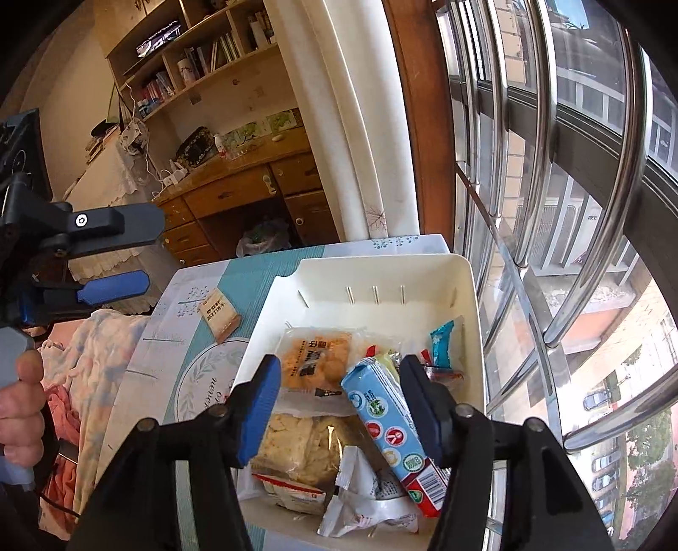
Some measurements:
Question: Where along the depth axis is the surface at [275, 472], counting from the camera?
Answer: ~19.5 cm

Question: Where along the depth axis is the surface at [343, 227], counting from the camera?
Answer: ~48.8 cm

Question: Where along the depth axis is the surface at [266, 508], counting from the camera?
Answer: ~19.9 cm

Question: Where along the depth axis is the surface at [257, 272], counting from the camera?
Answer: ~50.3 cm

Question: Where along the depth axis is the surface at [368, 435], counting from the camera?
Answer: ~22.0 cm

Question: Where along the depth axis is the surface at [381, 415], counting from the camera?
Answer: ~18.7 cm

